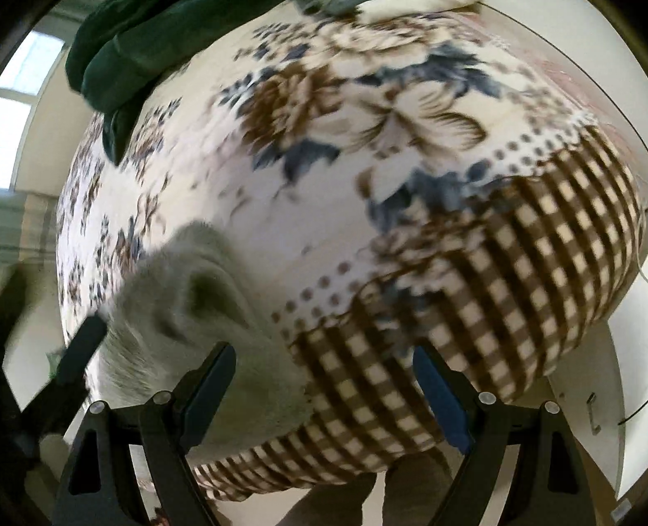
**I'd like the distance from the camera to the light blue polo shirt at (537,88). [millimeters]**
Not in frame

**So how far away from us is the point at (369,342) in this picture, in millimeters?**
225mm

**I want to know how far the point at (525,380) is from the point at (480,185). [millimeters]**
194mm

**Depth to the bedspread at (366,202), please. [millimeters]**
242mm

